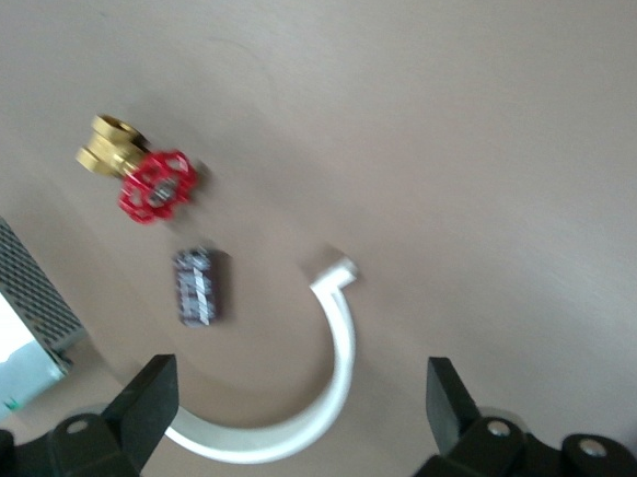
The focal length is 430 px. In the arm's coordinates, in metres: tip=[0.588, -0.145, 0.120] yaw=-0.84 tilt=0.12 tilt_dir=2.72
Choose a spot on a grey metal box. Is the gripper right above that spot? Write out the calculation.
Grey metal box: pixel (13, 314)
Where the gripper would land: (329, 297)
Gap right in the picture ~ -0.210 m
Gap up in the picture ~ -0.013 m
Picture right, in the arm's axes = (cos(yaw), sin(yaw)) = (cos(-0.84), sin(-0.84)) = (0.667, -0.745)
Picture up, in the arm's axes = (-sin(yaw), cos(yaw)) = (0.745, 0.667)
Move = gap right * picture right + gap up * picture up = -0.210 * (0.667, -0.745) + (-0.013) * (0.745, 0.667) = (-0.150, 0.148) m
Target = tip + move = (0.588, -0.145) + (-0.150, 0.148) = (0.438, 0.003) m
Length of the move = sqrt((-0.150)**2 + 0.148**2) = 0.211 m
Lined up (within 0.02 m)? 0.211 >= 0.02, so no
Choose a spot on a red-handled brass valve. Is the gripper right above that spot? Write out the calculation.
Red-handled brass valve: pixel (151, 182)
Where the gripper would land: (329, 297)
Gap right in the picture ~ -0.103 m
Gap up in the picture ~ 0.074 m
Picture right, in the arm's axes = (cos(yaw), sin(yaw)) = (cos(-0.84), sin(-0.84)) = (0.667, -0.745)
Picture up, in the arm's axes = (-sin(yaw), cos(yaw)) = (0.745, 0.667)
Move = gap right * picture right + gap up * picture up = -0.103 * (0.667, -0.745) + 0.074 * (0.745, 0.667) = (-0.014, 0.126) m
Target = tip + move = (0.588, -0.145) + (-0.014, 0.126) = (0.574, -0.019) m
Length of the move = sqrt((-0.014)**2 + 0.126**2) = 0.127 m
Lined up (within 0.02 m)? 0.127 >= 0.02, so no
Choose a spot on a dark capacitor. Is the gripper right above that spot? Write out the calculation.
Dark capacitor: pixel (199, 286)
Where the gripper would land: (329, 297)
Gap right in the picture ~ -0.084 m
Gap up in the picture ~ 0.007 m
Picture right, in the arm's axes = (cos(yaw), sin(yaw)) = (cos(-0.84), sin(-0.84)) = (0.667, -0.745)
Picture up, in the arm's axes = (-sin(yaw), cos(yaw)) = (0.745, 0.667)
Move = gap right * picture right + gap up * picture up = -0.084 * (0.667, -0.745) + 0.007 * (0.745, 0.667) = (-0.051, 0.067) m
Target = tip + move = (0.588, -0.145) + (-0.051, 0.067) = (0.537, -0.078) m
Length of the move = sqrt((-0.051)**2 + 0.067**2) = 0.084 m
Lined up (within 0.02 m)? 0.084 >= 0.02, so no
